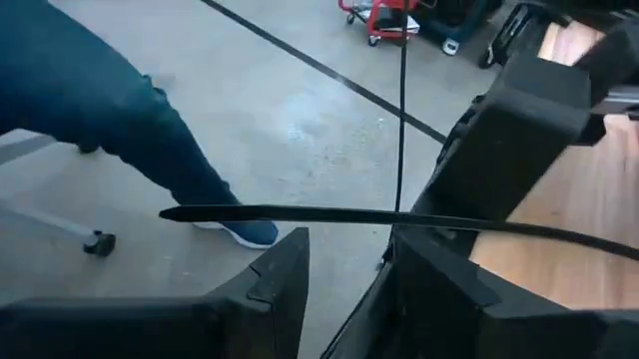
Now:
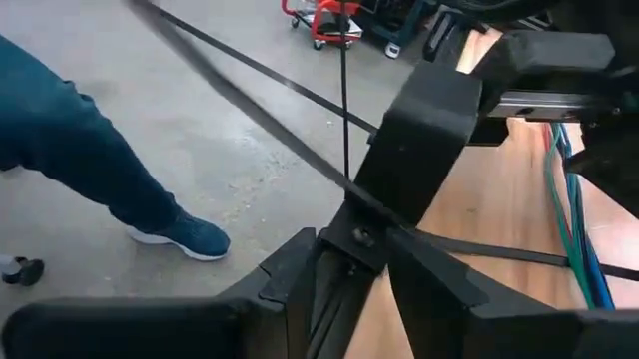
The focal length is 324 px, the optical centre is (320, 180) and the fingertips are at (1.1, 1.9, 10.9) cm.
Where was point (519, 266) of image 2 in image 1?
[613, 269]
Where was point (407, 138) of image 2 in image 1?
[507, 131]
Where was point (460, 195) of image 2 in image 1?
[543, 199]
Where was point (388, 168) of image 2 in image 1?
[479, 162]
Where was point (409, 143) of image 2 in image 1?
[508, 136]
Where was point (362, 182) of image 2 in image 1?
[449, 177]
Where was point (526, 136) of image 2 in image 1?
[618, 137]
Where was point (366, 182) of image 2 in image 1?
[453, 176]
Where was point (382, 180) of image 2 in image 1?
[471, 175]
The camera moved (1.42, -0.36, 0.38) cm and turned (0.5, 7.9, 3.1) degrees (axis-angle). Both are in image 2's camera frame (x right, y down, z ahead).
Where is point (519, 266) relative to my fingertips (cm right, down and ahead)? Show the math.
Same point in image 1: (613, 269)
Lens distortion: small
With the camera's turn undone = (613, 269) rotated by (-0.5, -7.9, -3.1) degrees = (545, 249)
Parallax in x = 545 − 519 = 26 px
Pixels from centre = 545 − 320 = 225 px
Depth = (focal length × move right − pixels from centre × move ahead) ÷ parallax = (324 × 1.42 − 225 × 0.38) ÷ 26 = (460.08 − 85.5) ÷ 26 = 374.58 ÷ 26 = 14.4 cm
Right of the camera = (x − centre x) × depth ÷ focal length = (519 − 320) × 14.4 ÷ 324 = 8.8 cm
Down from the camera = (y − centre y) × depth ÷ focal length = (266 − 180) × 14.4 ÷ 324 = 3.8 cm
Offset = (right, down, depth) − fingertips = (8.8, 3.8, 14.4) − (1.1, 1.9, 10.9) = (7.7, 1.9, 3.5) cm
Is that point where the fingertips would close? no
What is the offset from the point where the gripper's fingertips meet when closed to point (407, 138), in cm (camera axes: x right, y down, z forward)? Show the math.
Same point in image 1: (507, 131)
Lens distortion: small
With the camera's turn undone = (507, 131) rotated by (-0.5, -7.9, -3.1) degrees = (449, 129)
Parallax in x = 449 − 407 = 42 px
Pixels from centre = 449 − 320 = 129 px
Depth = (focal length × move right − pixels from centre × move ahead) ÷ parallax = (324 × 1.42 − 129 × 0.38) ÷ 42 = (460.08 − 49.02) ÷ 42 = 411.06 ÷ 42 = 9.8 cm
Right of the camera = (x − centre x) × depth ÷ focal length = (407 − 320) × 9.8 ÷ 324 = 2.6 cm
Down from the camera = (y − centre y) × depth ÷ focal length = (138 − 180) × 9.8 ÷ 324 = -1.3 cm
Offset = (right, down, depth) − fingertips = (2.6, -1.3, 9.8) − (1.1, 1.9, 10.9) = (1.5, -3.2, -1.1) cm
Is that point where the fingertips would close? no
